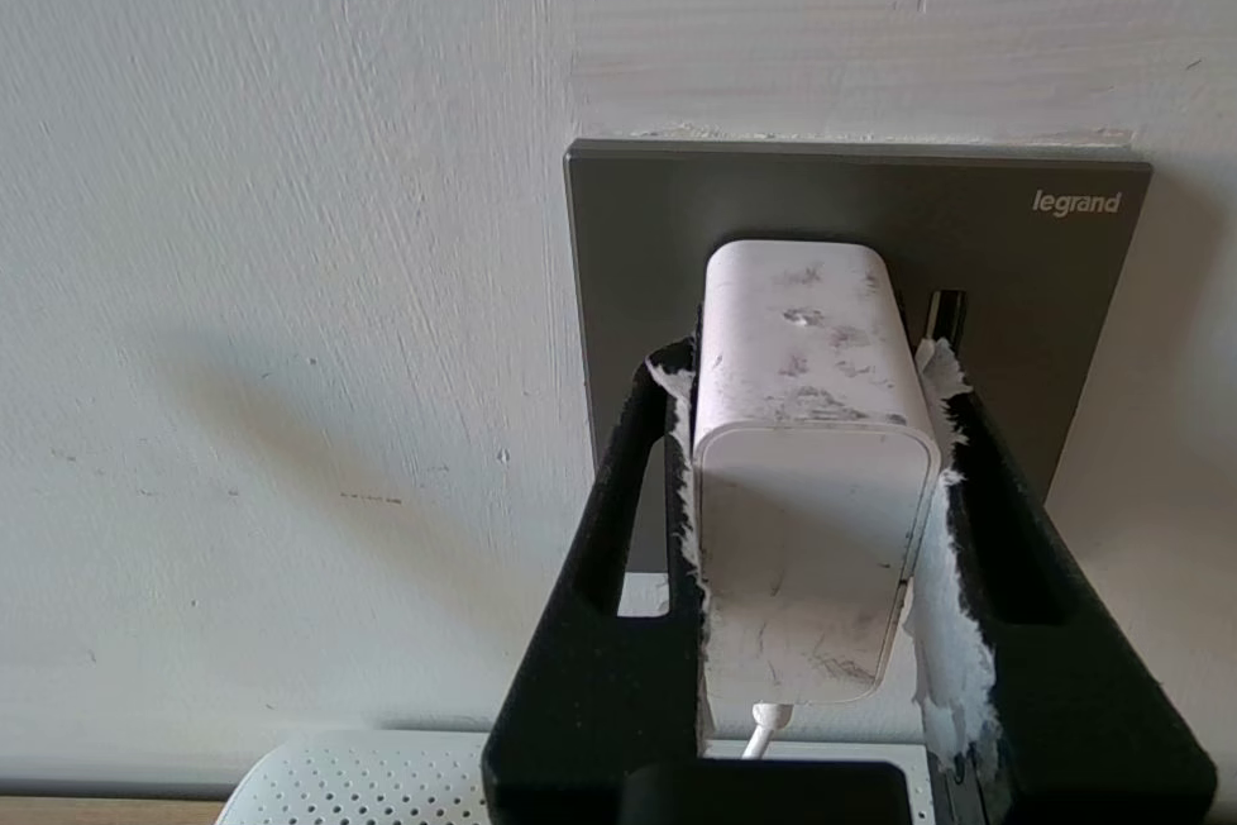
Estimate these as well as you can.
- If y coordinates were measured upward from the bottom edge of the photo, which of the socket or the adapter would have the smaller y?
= the adapter
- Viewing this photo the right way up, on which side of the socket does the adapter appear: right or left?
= left
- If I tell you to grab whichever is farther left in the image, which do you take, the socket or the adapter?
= the adapter
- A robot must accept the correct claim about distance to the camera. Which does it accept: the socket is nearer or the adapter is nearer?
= the adapter is nearer
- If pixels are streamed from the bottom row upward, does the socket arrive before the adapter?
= no
